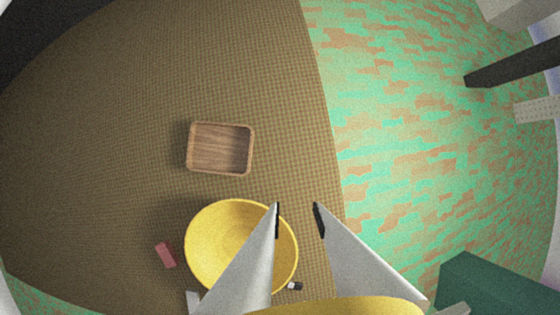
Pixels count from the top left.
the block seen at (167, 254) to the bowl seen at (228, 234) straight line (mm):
133
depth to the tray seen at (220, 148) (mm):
368
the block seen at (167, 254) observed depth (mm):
342
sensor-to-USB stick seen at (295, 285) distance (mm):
366
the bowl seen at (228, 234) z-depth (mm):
366
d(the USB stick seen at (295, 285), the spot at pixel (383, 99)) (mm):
1006
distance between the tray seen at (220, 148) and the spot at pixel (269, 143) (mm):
88
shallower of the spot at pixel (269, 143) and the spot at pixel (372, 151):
spot at pixel (269, 143)
